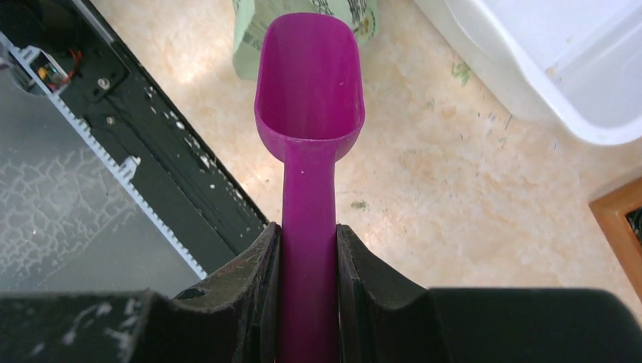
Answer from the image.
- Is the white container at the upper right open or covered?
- Open
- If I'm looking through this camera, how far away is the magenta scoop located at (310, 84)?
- Approximately 7.3 inches
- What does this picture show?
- A gripper with black fingers holds a magenta scoop-like utensil above a pale, mottled surface with a few other items around it.
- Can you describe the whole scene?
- A magenta utensil with a scoop-shaped end is held between black gripper fingers at the bottom of the view. Beneath it is a beige, stone-like surface with small green bits on it. A white container sits at the upper right, a pale green item is at the top, and a long black and grey object runs along the left.
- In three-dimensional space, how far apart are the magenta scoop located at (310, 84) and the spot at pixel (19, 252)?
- Approximately 22.5 inches
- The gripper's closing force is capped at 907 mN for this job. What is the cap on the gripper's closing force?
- 907 mN
